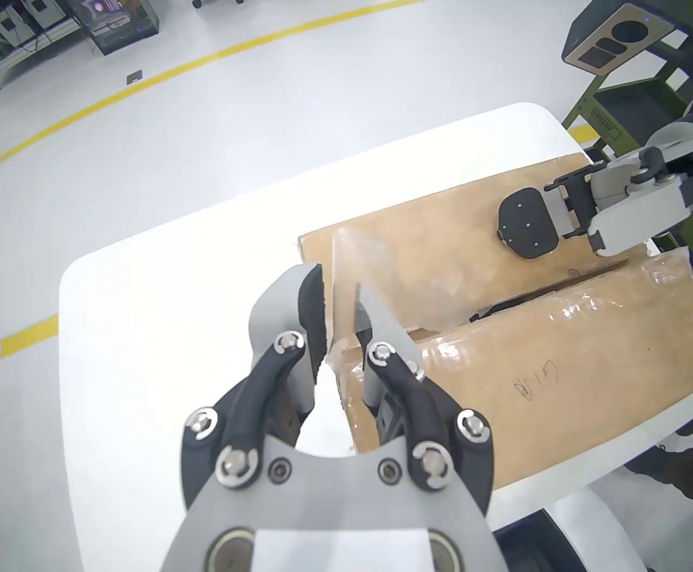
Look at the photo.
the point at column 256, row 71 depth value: 149.3 cm
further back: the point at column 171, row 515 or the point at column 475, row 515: the point at column 171, row 515
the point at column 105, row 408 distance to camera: 37.4 cm
